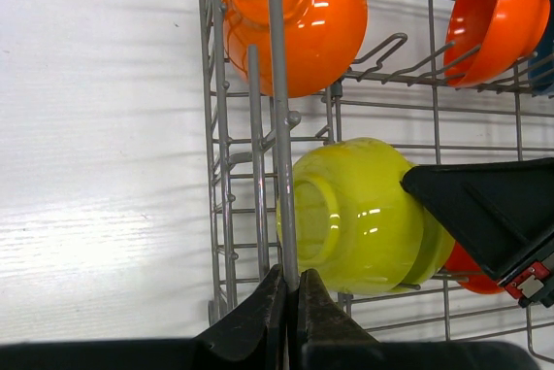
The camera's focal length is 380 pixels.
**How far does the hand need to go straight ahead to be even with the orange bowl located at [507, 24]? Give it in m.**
0.215 m.

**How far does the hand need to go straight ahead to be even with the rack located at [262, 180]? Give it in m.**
0.031 m.

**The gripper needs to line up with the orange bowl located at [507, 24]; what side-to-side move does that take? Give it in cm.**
Right: 15.2 cm.

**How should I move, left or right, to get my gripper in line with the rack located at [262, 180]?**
Left.

